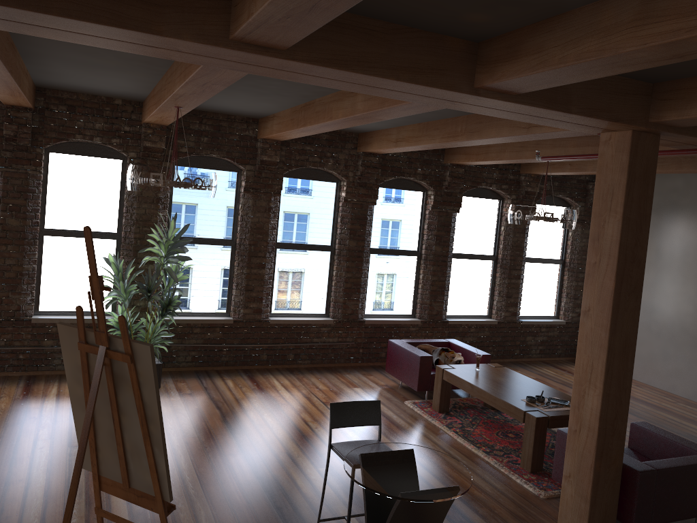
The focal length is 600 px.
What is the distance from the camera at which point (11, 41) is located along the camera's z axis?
456 centimetres

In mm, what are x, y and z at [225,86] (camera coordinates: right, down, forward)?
(-873, -1047, 4284)

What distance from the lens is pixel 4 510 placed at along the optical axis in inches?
167

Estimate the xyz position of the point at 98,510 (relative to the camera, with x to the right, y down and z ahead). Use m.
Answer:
(-1.51, 1.67, 3.63)

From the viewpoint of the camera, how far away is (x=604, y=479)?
4470 mm

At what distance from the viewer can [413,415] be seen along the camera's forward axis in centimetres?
701

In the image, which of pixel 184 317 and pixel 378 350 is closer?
pixel 184 317

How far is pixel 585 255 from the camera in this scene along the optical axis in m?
10.6

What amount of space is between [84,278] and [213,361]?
77.2 inches

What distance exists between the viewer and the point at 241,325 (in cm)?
819

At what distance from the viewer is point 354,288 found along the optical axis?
8.85 meters

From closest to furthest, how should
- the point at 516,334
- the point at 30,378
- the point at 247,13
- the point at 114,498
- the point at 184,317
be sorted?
the point at 247,13, the point at 114,498, the point at 30,378, the point at 184,317, the point at 516,334

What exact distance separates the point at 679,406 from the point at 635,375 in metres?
1.26

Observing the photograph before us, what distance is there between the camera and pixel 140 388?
126 inches

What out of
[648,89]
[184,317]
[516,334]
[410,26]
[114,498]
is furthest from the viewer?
[516,334]

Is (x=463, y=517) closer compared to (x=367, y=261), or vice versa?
(x=463, y=517)

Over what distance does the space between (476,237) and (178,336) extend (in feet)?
16.1

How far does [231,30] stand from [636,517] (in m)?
4.39

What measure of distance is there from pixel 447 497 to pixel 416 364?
4.39 metres

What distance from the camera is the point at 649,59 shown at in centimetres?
266

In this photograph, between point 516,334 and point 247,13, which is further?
point 516,334

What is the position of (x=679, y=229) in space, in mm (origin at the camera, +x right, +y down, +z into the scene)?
(4983, -57, 9074)

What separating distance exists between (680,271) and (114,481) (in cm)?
843
